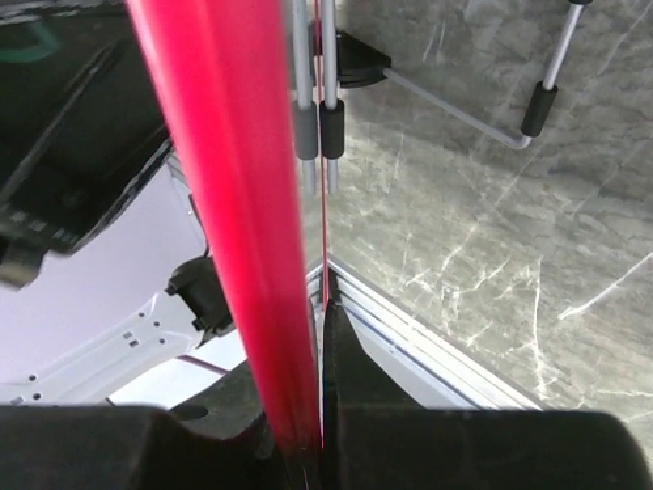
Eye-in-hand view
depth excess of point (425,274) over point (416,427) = 39.1 centimetres
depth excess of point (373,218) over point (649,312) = 16.5 centimetres
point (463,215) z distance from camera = 34.3 centimetres
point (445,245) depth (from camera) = 37.8 centimetres
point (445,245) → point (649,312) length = 14.3 centimetres
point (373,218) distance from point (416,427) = 40.5 centimetres
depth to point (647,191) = 23.2 centimetres
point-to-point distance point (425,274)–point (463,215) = 9.3 centimetres
